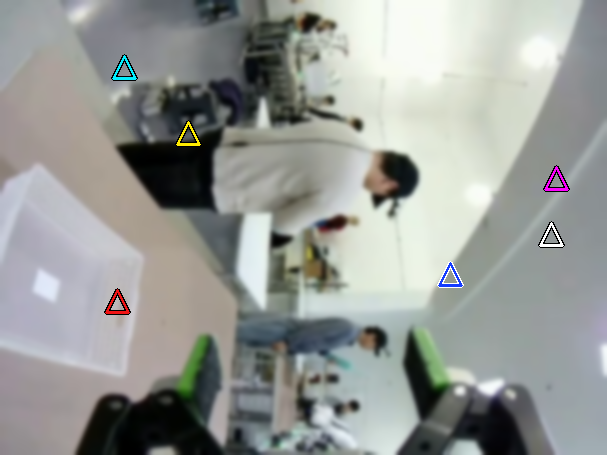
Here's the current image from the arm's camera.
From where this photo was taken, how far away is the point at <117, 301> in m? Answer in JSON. {"value_m": 0.51}
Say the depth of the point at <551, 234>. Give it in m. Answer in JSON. {"value_m": 1.91}
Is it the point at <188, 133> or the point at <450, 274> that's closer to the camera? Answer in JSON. {"value": "point at <188, 133>"}
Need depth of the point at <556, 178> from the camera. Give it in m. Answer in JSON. {"value_m": 1.84}
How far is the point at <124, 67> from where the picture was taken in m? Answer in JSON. {"value_m": 1.76}
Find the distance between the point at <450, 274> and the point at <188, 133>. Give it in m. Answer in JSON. {"value_m": 3.18}
